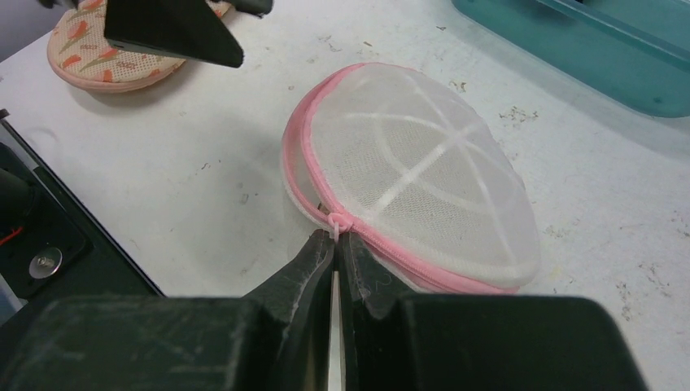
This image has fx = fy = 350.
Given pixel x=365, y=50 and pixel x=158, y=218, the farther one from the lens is pixel x=365, y=50.
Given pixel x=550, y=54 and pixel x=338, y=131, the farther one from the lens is pixel x=550, y=54.
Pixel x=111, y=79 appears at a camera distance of 37.7 centimetres.
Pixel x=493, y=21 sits 40.1 centimetres from the camera.
